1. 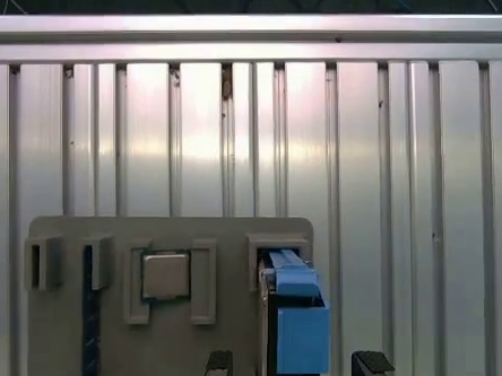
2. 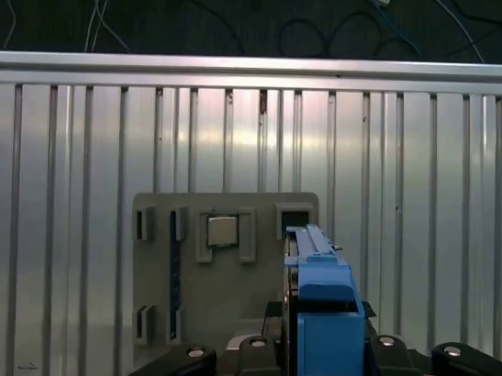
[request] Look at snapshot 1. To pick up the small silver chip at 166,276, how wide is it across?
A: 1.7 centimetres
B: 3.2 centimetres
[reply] B: 3.2 centimetres
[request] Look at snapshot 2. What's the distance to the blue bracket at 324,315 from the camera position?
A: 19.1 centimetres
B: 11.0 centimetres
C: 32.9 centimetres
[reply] B: 11.0 centimetres
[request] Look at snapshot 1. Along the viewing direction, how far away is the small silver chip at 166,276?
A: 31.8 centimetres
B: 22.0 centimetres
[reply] A: 31.8 centimetres
